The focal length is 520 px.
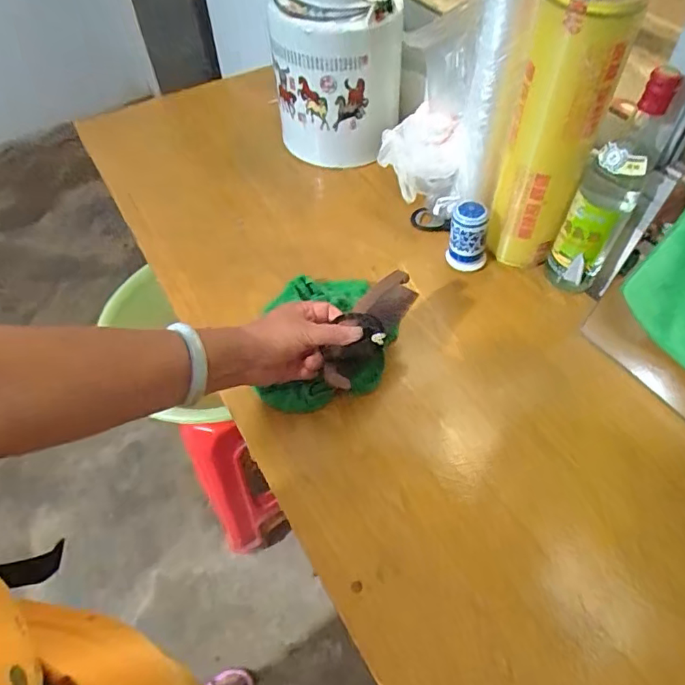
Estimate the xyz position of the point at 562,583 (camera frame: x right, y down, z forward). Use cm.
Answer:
(19.5, 21.3, 45.3)

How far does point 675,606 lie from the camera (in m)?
0.44

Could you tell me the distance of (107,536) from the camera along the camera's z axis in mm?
1326

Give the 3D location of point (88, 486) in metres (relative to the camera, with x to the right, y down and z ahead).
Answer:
(-0.686, 0.390, 1.472)

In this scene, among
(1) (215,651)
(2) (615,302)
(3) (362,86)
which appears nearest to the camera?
(2) (615,302)

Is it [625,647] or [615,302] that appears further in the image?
[615,302]

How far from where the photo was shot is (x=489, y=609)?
17.63 inches

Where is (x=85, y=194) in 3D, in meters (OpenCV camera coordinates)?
(-0.948, -0.550, 2.007)

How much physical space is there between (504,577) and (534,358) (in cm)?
23.9

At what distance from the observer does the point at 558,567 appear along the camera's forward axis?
45.9 cm

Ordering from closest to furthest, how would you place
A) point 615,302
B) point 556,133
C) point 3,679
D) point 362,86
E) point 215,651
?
point 3,679, point 556,133, point 615,302, point 362,86, point 215,651

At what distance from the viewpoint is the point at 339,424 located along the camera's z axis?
0.56 m

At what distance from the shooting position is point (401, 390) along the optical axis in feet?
1.90

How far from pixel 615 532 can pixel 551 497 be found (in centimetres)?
6.5

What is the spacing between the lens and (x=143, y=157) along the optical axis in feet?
3.54

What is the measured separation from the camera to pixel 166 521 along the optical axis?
133.9cm

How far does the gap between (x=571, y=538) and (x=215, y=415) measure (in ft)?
1.68

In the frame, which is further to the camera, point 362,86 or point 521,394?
point 362,86

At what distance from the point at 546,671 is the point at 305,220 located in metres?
0.58

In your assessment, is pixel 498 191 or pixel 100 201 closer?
pixel 498 191

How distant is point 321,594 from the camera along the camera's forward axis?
1.25 metres

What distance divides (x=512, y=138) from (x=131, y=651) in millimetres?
575

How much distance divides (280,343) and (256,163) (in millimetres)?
435
